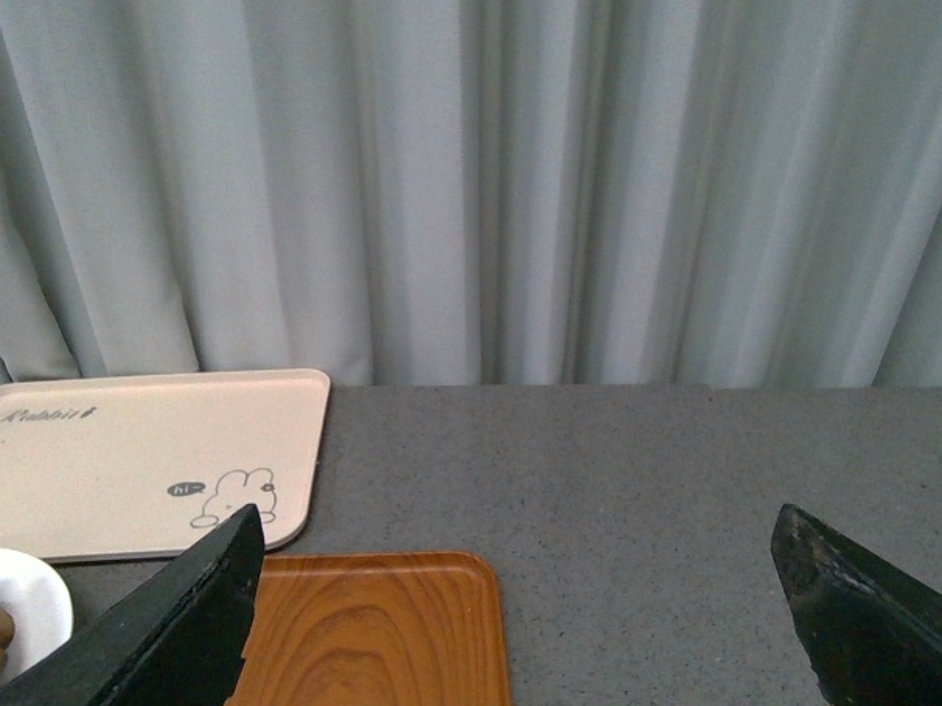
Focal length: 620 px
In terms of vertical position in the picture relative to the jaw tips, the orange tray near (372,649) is further down.
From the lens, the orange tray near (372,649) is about 39.8 cm away.
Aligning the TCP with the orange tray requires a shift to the left.
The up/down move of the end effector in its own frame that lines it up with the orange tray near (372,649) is 27.9 cm down.
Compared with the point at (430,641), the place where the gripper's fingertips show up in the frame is higher.
